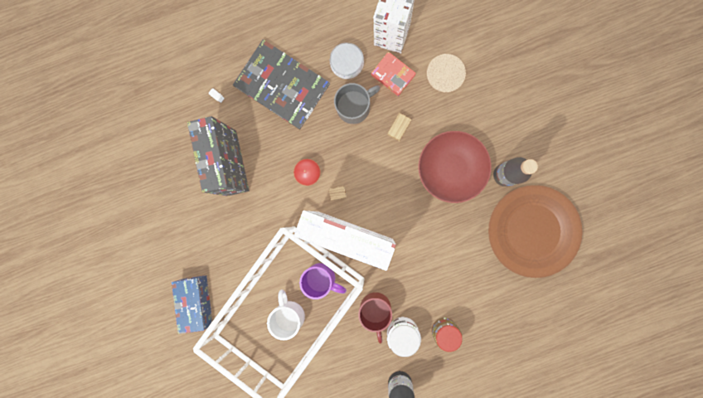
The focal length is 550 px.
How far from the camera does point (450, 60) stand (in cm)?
140.0

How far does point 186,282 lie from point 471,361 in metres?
0.727

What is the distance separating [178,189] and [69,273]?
360 mm

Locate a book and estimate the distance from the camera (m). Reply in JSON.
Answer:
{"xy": [281, 84], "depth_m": 1.408}

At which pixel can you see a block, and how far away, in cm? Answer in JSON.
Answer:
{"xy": [337, 193], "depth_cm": 138.9}

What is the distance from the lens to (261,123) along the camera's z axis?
4.669 ft

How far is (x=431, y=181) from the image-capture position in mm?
1383

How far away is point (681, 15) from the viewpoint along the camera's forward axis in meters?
1.378

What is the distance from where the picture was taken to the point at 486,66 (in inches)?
55.07

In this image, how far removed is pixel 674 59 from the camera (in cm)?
137.6

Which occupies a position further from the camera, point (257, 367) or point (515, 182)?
point (257, 367)

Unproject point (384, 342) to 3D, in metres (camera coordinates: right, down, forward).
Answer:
(0.082, 0.359, 1.390)

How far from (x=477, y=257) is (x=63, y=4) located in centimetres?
126.5

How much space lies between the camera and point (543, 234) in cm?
137.5

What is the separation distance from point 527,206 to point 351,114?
0.499m

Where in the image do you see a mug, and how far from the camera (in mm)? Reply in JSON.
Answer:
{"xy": [319, 282], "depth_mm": 1399}

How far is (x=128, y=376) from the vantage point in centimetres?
142.0

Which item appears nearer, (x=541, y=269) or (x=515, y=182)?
(x=515, y=182)

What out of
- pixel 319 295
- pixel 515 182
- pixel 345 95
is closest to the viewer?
pixel 515 182

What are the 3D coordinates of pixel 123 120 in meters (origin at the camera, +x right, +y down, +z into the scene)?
(-0.595, -0.204, 1.442)

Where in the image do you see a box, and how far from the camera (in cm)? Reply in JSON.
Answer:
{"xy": [191, 304], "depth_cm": 134.2}
